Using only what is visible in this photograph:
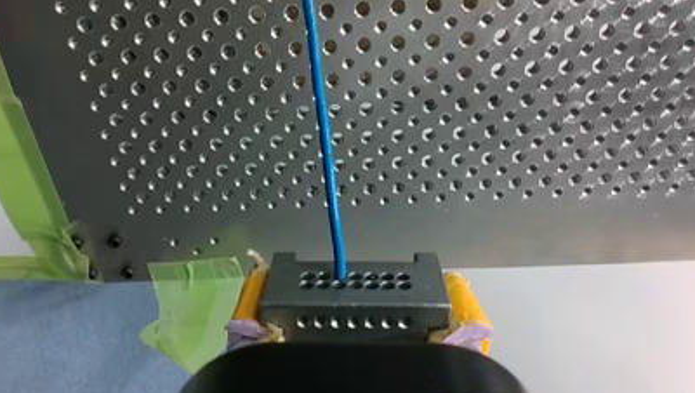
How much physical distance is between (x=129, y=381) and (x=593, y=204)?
444 millimetres

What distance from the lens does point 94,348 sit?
0.494m

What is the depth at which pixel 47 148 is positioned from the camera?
34.8 centimetres

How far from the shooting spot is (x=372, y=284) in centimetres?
11.7

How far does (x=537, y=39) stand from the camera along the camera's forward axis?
11.97 inches

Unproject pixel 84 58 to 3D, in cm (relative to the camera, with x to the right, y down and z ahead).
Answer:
(-15.5, -8.2, 31.3)

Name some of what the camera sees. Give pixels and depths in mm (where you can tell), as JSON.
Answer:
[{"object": "cable", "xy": [325, 160]}, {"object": "connector", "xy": [353, 293], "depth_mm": 114}]

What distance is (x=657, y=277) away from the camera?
43.1 cm

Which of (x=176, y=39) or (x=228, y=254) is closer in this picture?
(x=176, y=39)

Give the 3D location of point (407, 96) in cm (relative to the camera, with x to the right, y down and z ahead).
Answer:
(3.7, -6.1, 32.2)

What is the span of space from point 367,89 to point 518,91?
0.092m

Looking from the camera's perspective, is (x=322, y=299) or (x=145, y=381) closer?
(x=322, y=299)

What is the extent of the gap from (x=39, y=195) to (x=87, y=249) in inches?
2.04

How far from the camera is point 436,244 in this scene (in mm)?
385

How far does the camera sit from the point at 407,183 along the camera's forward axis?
356mm

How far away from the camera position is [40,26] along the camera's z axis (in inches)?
11.95

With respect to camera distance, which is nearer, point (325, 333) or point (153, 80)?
point (325, 333)

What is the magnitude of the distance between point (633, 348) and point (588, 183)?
9.29 inches
